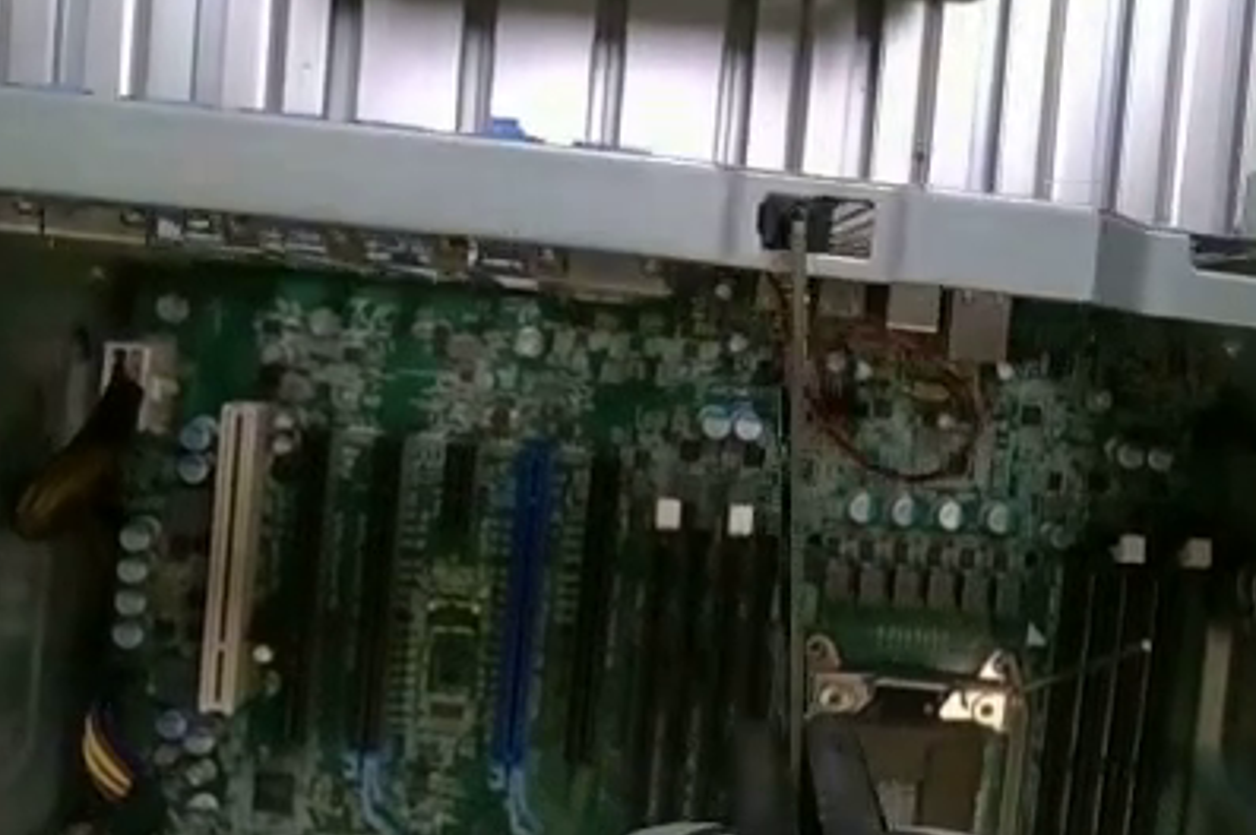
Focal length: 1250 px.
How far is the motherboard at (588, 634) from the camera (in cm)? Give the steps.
Real size ≈ 29.7 cm
Edges: (107, 626), (1126, 643)
Size in pixels = √((1126 − 107)² + (643 − 626)²) = 1019 px
Distance from the camera = focal length × real size ÷ size in pixels = 1250 × 29.7 ÷ 1019 = 36.4 cm
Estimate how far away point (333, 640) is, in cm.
35.7
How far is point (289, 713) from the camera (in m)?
0.36
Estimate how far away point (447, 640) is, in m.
0.36
